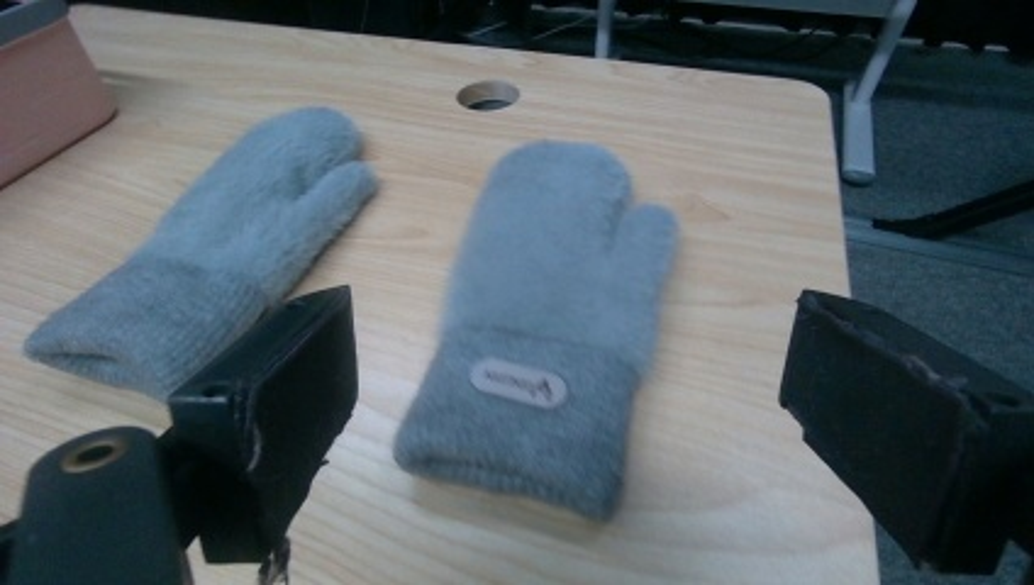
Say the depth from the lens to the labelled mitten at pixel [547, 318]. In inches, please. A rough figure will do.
9 in
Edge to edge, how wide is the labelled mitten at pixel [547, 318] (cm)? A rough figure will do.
9 cm
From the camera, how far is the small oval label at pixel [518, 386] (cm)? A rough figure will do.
20 cm
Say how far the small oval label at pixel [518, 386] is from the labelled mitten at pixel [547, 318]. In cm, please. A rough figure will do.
4 cm
